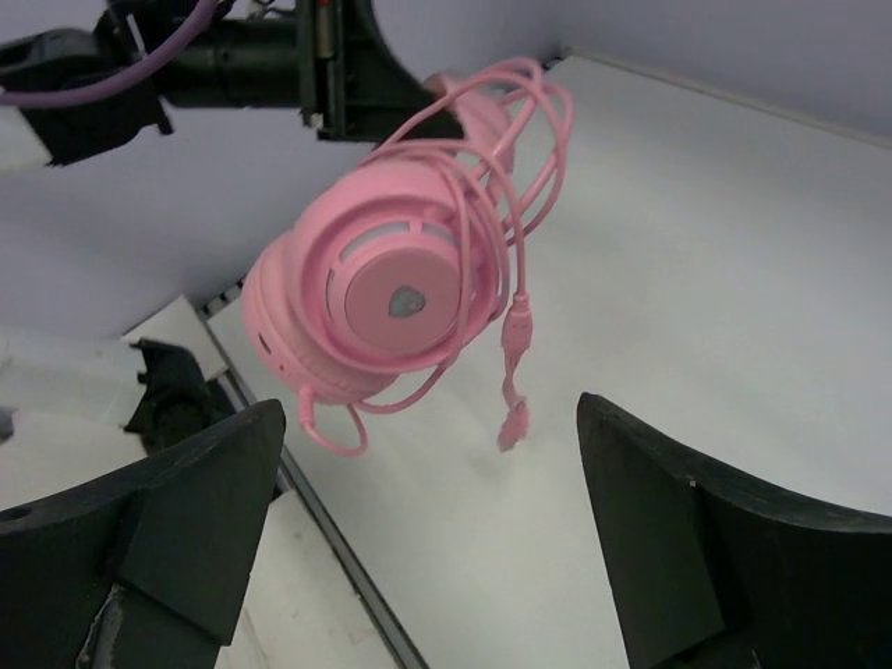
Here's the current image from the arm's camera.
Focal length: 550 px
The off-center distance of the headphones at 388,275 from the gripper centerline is 1.9 centimetres left.
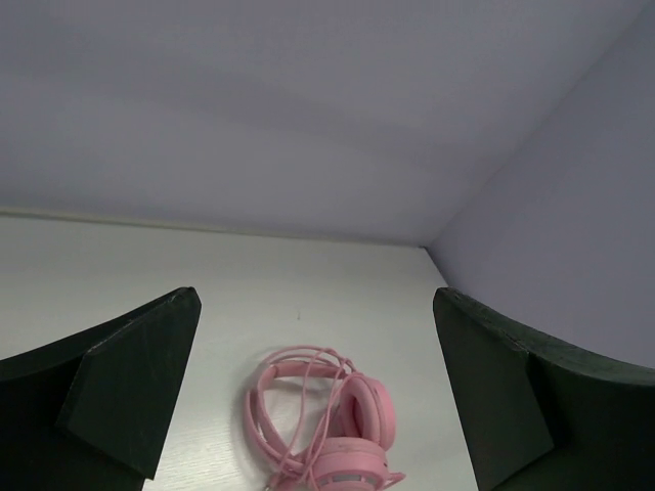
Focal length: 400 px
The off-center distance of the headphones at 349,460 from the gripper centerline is 2.8 centimetres right.
